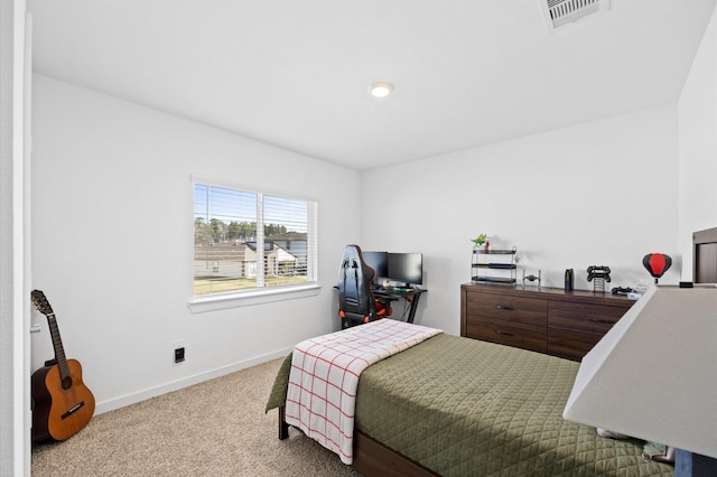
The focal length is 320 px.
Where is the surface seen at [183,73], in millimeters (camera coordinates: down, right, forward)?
(-1129, -1198, 2174)

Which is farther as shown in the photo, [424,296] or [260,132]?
[424,296]

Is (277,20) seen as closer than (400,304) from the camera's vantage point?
Yes

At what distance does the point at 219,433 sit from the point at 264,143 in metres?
2.81

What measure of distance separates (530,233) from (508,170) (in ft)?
2.39

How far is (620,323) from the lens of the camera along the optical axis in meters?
0.70

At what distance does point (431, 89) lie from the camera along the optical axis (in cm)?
238

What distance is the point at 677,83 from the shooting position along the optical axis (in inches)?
89.4

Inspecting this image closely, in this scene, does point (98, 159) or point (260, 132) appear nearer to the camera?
point (98, 159)

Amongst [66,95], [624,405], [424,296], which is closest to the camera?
[624,405]

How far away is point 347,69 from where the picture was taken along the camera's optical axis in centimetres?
211

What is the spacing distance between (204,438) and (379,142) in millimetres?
3109

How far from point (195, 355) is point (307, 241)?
6.06 feet

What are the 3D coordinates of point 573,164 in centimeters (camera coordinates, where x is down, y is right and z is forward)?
(-72, 208, 309)

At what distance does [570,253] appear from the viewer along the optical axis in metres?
3.10

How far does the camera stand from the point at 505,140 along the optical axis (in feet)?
11.5

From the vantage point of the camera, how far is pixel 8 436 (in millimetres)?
415

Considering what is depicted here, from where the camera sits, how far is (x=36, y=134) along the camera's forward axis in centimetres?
219

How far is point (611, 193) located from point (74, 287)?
4.50 m

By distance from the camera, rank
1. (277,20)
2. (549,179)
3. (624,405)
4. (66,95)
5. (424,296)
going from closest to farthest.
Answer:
1. (624,405)
2. (277,20)
3. (66,95)
4. (549,179)
5. (424,296)

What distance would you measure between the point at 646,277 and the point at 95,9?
4.24 meters

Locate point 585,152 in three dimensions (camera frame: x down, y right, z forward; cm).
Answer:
(-81, 216, 302)

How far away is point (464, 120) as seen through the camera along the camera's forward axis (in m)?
2.96
